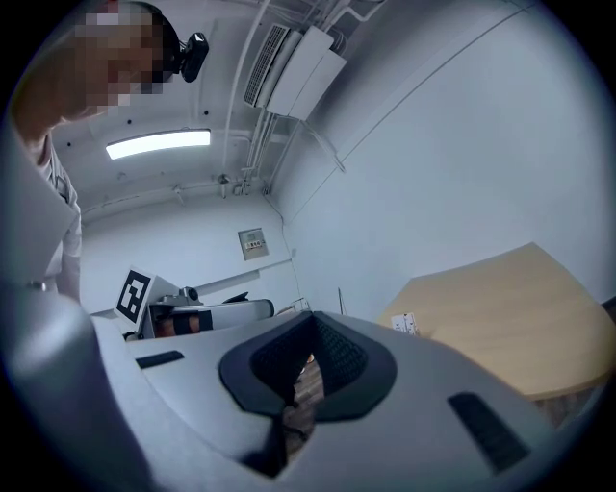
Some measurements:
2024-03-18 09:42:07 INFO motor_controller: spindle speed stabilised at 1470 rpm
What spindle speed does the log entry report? 1470 rpm
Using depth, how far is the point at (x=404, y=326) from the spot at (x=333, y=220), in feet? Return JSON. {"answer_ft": 5}
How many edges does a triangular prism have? Nine edges
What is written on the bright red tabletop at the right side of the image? The tabletop at the right is not red but a light wood colour, and no writing is evident on its surface.
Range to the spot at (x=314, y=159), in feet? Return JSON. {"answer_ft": 6}
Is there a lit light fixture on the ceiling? Yes, there is.
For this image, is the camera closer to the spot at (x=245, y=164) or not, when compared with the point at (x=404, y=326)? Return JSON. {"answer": false}
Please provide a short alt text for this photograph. A fisheye view from a gripper shows a white-walled room with a wooden surface on the right and a person with a blurred face at the upper left.
